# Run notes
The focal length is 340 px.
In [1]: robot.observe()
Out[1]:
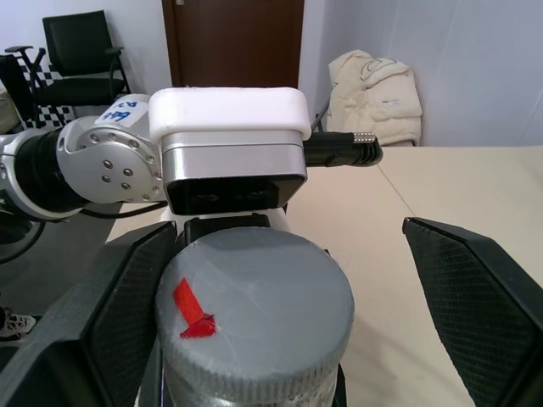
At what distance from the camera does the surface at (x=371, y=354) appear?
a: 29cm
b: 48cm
a
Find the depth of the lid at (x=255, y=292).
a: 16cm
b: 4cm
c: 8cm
c
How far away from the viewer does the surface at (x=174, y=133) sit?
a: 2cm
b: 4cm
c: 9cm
c
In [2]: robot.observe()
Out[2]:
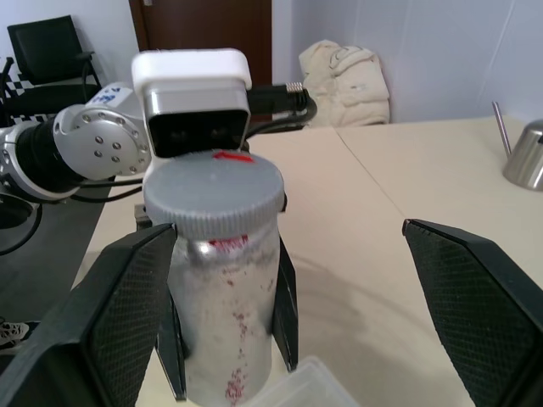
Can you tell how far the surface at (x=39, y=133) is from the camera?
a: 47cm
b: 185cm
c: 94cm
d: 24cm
d
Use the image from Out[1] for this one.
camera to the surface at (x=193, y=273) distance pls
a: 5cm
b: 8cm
b
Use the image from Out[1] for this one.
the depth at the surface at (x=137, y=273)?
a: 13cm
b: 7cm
b
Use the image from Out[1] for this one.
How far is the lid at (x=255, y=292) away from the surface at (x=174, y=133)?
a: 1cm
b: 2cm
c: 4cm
c
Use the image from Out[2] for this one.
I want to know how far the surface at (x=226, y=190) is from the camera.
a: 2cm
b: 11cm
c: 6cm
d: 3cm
b
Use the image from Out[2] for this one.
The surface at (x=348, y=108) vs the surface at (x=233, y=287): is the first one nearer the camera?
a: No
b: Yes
a
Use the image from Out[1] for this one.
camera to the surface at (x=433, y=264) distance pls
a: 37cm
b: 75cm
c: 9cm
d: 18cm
c
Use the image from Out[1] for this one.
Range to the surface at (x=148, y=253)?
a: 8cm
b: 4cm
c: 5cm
a
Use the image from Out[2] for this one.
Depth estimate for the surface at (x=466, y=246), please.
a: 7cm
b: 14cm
a
